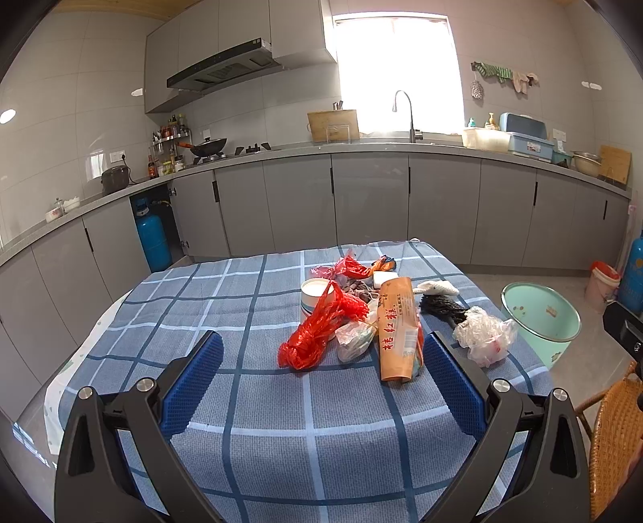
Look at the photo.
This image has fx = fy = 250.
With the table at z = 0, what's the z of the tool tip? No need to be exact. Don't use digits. twenty centimetres
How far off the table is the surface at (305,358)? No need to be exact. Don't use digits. two centimetres
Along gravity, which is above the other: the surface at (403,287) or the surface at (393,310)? the surface at (403,287)
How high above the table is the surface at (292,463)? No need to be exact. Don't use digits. zero centimetres
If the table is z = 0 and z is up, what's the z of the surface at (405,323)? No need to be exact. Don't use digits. five centimetres
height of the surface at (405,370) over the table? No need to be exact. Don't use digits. three centimetres
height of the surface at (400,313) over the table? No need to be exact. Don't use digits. six centimetres
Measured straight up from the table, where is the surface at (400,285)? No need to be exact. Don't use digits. nine centimetres
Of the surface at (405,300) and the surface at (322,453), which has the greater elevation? the surface at (405,300)
